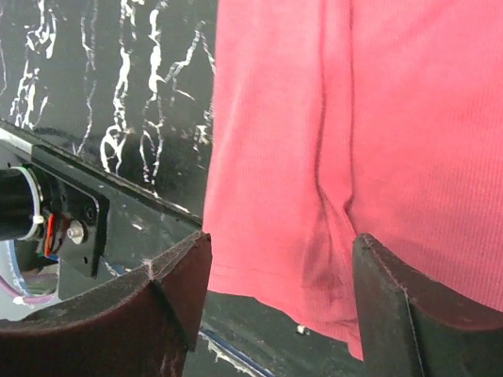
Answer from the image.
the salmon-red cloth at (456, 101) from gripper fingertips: 9.5 cm
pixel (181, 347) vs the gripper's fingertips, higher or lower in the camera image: lower
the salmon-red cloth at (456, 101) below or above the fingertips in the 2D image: above
